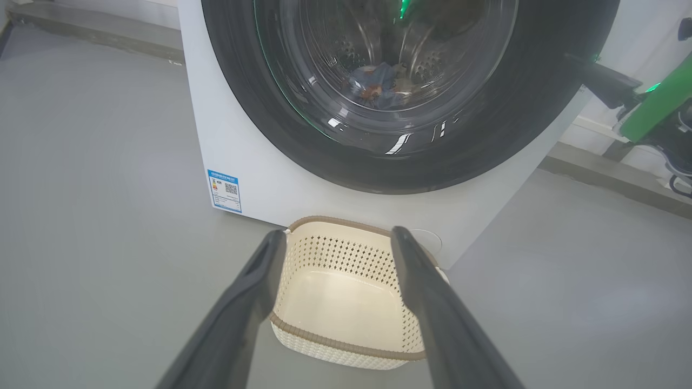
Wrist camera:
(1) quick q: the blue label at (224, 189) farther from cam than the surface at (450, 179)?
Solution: yes
